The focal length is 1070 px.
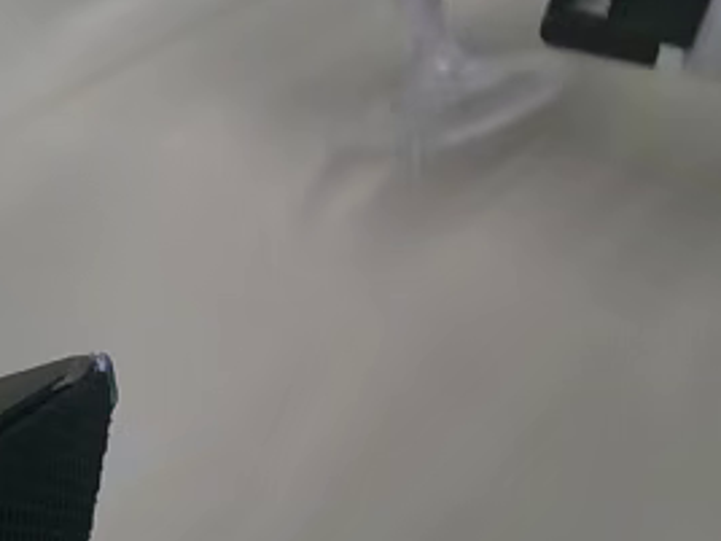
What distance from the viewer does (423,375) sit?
27.1 centimetres

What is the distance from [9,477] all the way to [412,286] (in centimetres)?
21.7

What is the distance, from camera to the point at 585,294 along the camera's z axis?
0.956ft

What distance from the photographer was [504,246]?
30.1cm

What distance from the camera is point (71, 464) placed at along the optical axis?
3.62 inches

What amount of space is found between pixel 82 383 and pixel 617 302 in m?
0.216

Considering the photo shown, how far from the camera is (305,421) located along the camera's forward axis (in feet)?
0.854

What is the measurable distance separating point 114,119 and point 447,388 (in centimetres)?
13.5

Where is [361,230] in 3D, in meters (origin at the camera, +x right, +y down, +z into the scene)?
(0.000, -0.011, 0.302)

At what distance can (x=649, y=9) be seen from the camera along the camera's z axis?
0.741 ft

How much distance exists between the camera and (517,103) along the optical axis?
337mm

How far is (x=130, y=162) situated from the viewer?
0.313 metres

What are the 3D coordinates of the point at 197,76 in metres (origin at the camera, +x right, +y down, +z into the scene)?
(-0.051, -0.061, 0.339)

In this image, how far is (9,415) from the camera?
8.1cm

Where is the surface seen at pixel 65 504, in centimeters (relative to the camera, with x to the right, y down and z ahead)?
(-2.5, 2.0, 9.0)
